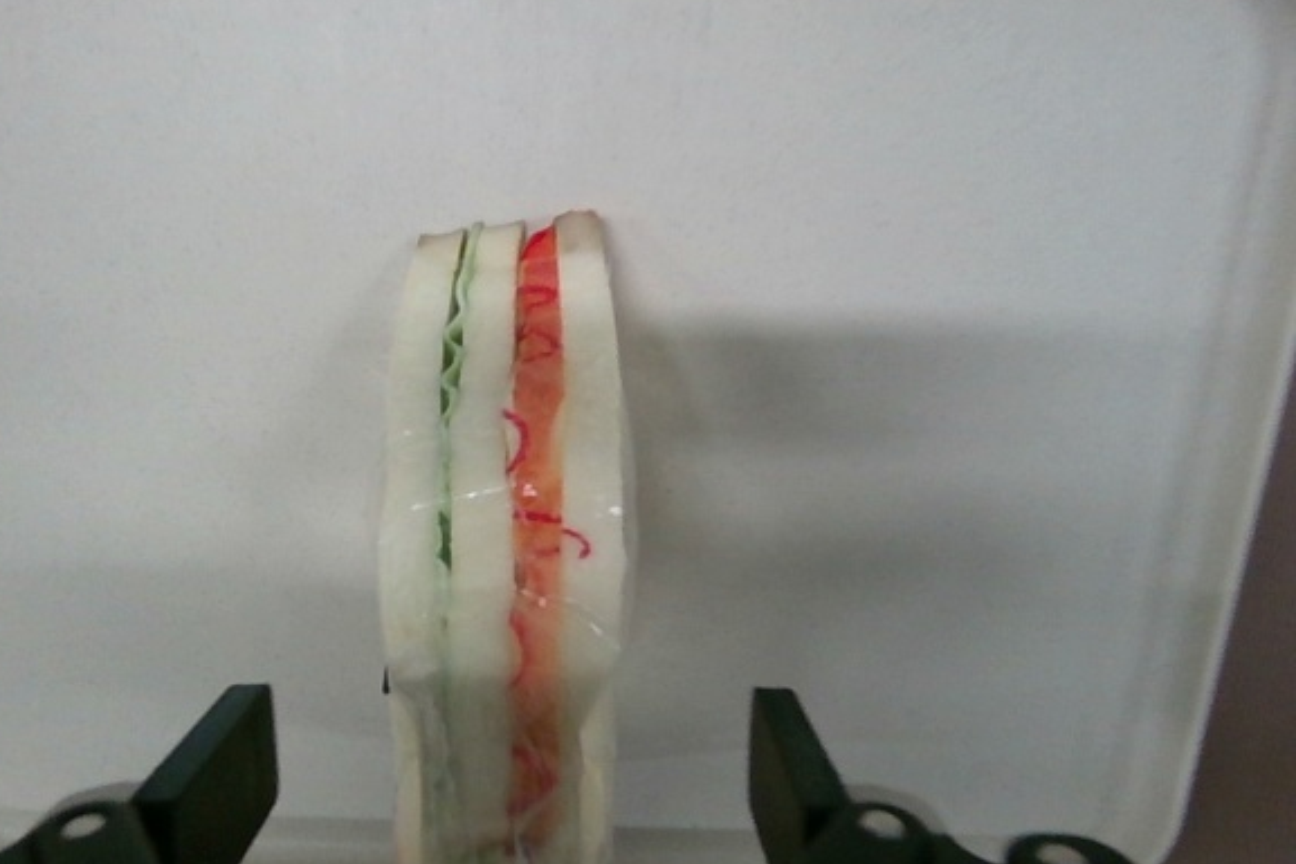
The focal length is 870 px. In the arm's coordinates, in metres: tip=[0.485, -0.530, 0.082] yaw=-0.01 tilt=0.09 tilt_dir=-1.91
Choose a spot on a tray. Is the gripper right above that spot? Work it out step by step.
Tray: at (939, 180)
Going straight down, the gripper lands at: (518, 705)
Offset right in the image ≈ 0.098 m
Offset up in the image ≈ 0.096 m
Image right, in the arm's axes = (cos(yaw), sin(yaw)) = (cos(-0.01), sin(-0.01)) = (1.000, -0.010)
Image up, in the arm's axes = (-sin(yaw), cos(yaw)) = (0.010, 1.000)
Move = offset right × image right + offset up × image up = 0.098 × (1.000, -0.010) + 0.096 × (0.010, 1.000) = (0.099, 0.095) m
Target = tip + move = (0.485, -0.530) + (0.099, 0.095) = (0.584, -0.435) m
Length of the move = √(0.099² + 0.095²) = 0.137 m
Lined up (within 0.02 m)? 0.137 ≥ 0.02, so no
